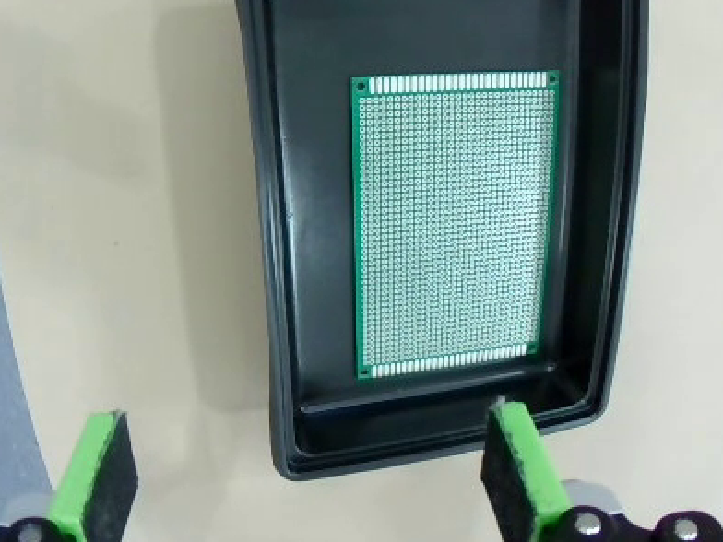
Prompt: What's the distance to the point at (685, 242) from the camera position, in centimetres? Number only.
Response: 28.2

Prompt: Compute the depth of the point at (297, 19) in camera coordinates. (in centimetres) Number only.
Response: 20.3

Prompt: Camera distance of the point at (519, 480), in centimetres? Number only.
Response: 11.4

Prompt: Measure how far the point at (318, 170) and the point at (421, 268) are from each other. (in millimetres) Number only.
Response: 56

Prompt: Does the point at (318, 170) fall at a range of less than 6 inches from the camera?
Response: No

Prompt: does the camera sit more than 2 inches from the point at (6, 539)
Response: Yes

